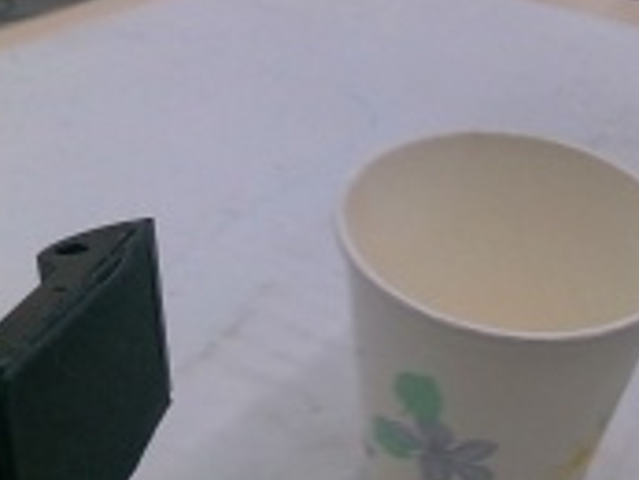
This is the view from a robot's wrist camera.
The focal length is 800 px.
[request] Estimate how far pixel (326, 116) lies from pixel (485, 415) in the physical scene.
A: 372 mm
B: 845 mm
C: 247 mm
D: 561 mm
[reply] C
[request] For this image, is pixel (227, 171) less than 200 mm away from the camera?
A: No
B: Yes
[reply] A
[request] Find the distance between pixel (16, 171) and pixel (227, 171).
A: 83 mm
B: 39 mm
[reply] A
